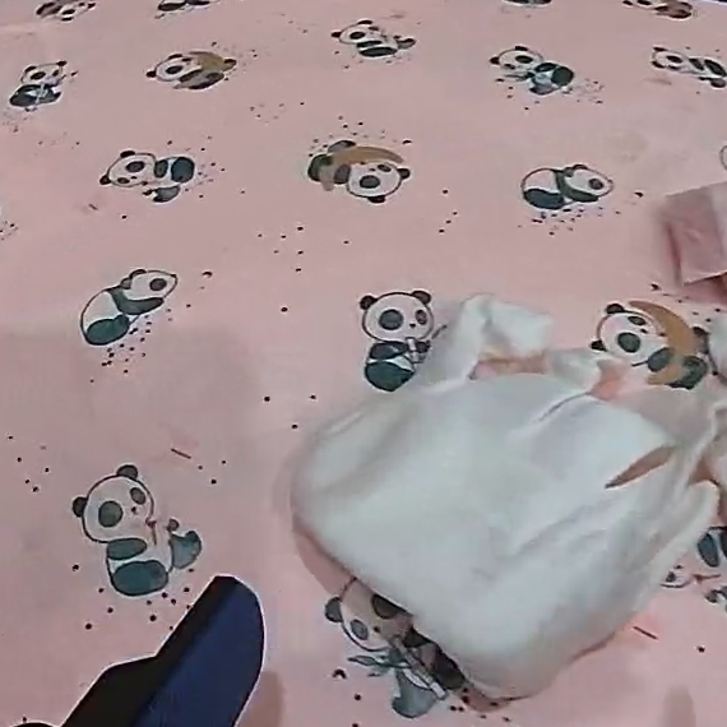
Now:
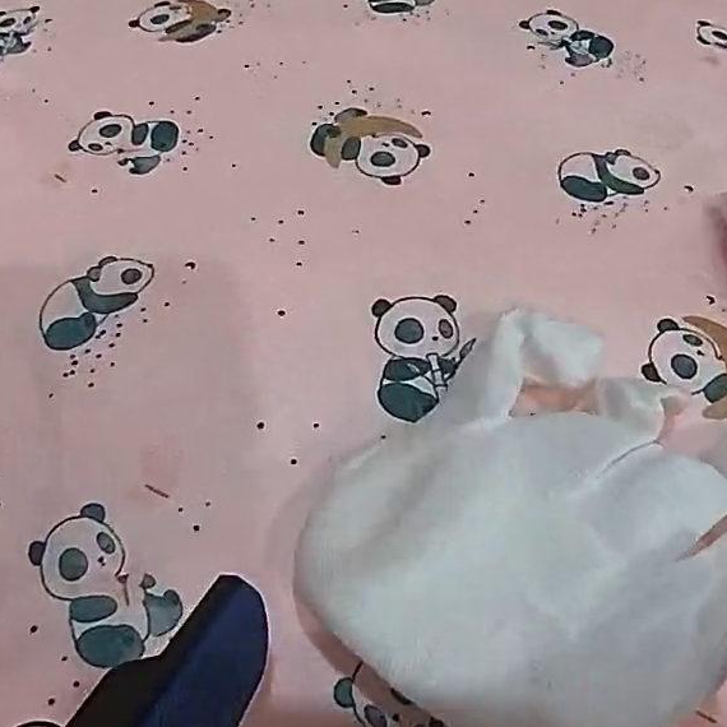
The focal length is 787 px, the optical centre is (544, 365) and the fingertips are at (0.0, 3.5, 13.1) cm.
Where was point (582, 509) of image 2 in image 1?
[526, 446]
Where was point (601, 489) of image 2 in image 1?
[542, 430]
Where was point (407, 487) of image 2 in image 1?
[383, 437]
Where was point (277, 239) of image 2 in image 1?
[280, 250]
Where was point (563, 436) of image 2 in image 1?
[511, 392]
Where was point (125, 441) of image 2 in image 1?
[154, 415]
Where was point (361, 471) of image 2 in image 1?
[347, 428]
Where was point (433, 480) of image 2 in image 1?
[404, 429]
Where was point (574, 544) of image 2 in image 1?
[520, 474]
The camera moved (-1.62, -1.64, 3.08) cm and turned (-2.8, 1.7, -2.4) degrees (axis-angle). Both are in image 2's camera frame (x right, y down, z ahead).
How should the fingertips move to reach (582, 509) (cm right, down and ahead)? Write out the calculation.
Same point in image 1: (526, 446)
Lens distortion: small
With the camera's turn undone = (526, 446) rotated by (2.8, -1.7, 2.4) degrees = (500, 406)
Disparity in y = 406 - 509 = -103 px
Pixels from centre = 406 - 365 = 41 px
Depth = (focal length * move down - pixels from centre * move ahead) / disparity = (787 * (-1.64) - 41 * 3.08) / (-103) = (-1290.68 - 126.28) / (-103) = -1416.96 / (-103) = 13.8 cm
Right of the camera = (x - centre x) * depth / focal length = (582 - 544) * 13.8 / 787 = 0.7 cm
Down from the camera = (y - centre y) * depth / focal length = (509 - 365) * 13.8 / 787 = 2.5 cm
Offset = (right, down, depth) - fingertips = (0.7, 2.5, 13.8) - (0.0, 3.5, 13.1) = (0.7, -1.0, 0.7) cm
Between the fingers? maybe
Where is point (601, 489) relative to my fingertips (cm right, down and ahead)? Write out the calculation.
Same point in image 1: (542, 430)
Lens distortion: small
With the camera's turn undone = (542, 430) rotated by (2.8, -1.7, 2.4) degrees = (517, 391)
Disparity in y = 391 - 489 = -98 px
Pixels from centre = 391 - 365 = 26 px
Depth = (focal length * move down - pixels from centre * move ahead) / disparity = (787 * (-1.64) - 26 * 3.08) / (-98) = (-1290.68 - 80.08) / (-98) = -1370.76 / (-98) = 14.0 cm
Right of the camera = (x - centre x) * depth / focal length = (601 - 544) * 14.0 / 787 = 1.0 cm
Down from the camera = (y - centre y) * depth / focal length = (489 - 365) * 14.0 / 787 = 2.2 cm
Offset = (right, down, depth) - fingertips = (1.0, 2.2, 14.0) - (0.0, 3.5, 13.1) = (1.0, -1.3, 0.9) cm
Between the fingers? maybe
